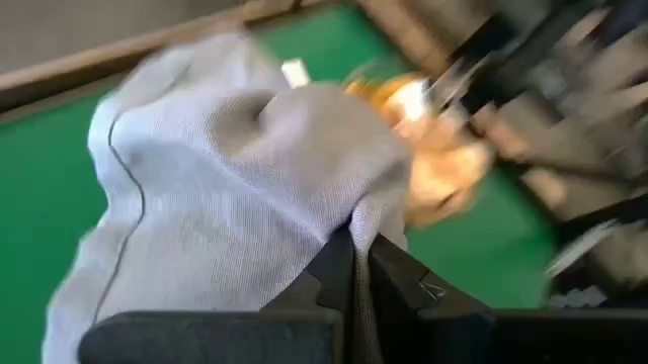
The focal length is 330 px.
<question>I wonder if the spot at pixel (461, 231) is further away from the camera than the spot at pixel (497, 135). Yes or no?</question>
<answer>no</answer>
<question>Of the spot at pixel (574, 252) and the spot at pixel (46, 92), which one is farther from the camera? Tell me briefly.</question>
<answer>Farther: the spot at pixel (574, 252)</answer>
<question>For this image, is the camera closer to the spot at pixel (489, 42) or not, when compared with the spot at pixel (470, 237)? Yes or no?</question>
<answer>no</answer>
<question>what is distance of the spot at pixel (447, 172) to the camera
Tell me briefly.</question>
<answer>18.8 inches from the camera.</answer>
